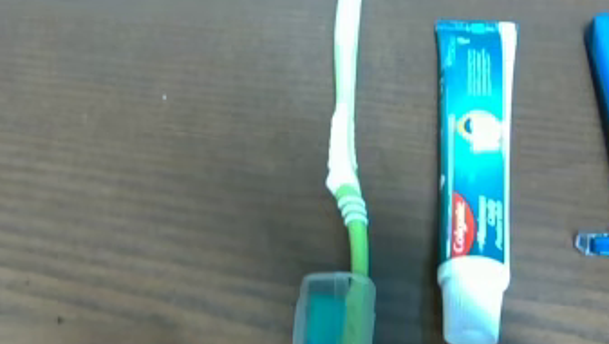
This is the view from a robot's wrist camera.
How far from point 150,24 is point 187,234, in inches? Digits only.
4.2
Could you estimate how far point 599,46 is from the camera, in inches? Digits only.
9.6
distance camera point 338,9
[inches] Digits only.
10.4
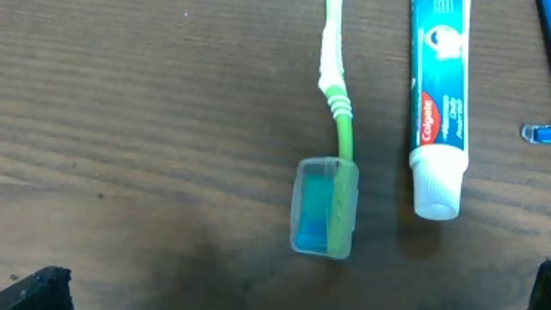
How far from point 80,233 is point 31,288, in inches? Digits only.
4.4
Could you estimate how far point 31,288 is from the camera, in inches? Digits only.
3.3
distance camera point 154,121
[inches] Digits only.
8.3
